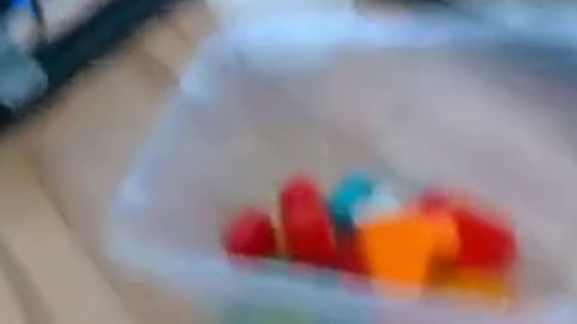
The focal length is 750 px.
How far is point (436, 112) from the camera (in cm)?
56.4
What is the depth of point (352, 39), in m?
0.64
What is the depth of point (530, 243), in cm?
47.5
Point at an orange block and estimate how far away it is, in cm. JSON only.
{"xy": [409, 238], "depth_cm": 44.3}
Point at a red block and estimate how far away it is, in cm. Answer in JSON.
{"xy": [252, 240], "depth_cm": 51.8}
